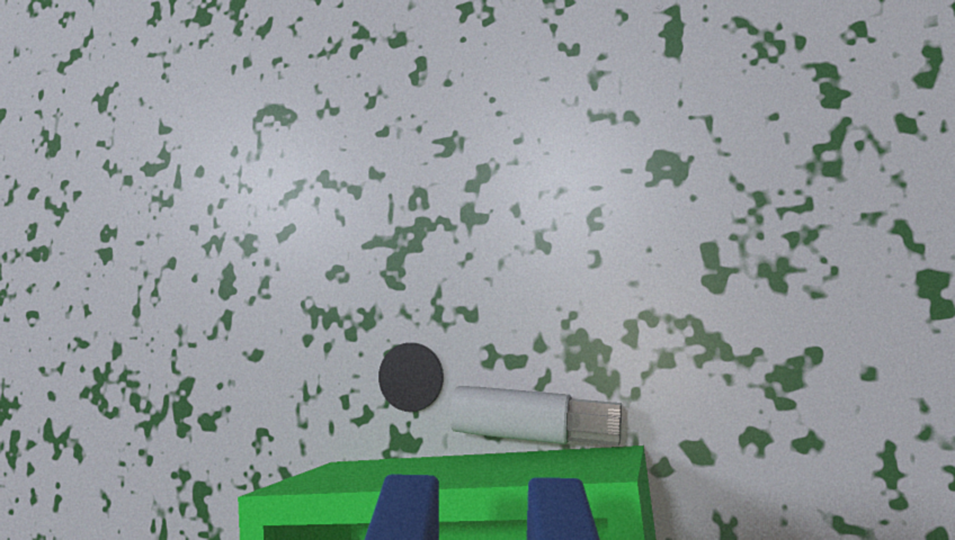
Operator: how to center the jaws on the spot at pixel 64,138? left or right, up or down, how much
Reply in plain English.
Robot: 0.181 m to the left and 0.074 m up, then it's aligned.
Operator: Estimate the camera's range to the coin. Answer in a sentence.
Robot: It's roughly 0.205 m from the lens.
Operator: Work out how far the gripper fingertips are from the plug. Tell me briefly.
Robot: Something like 0.076 m.
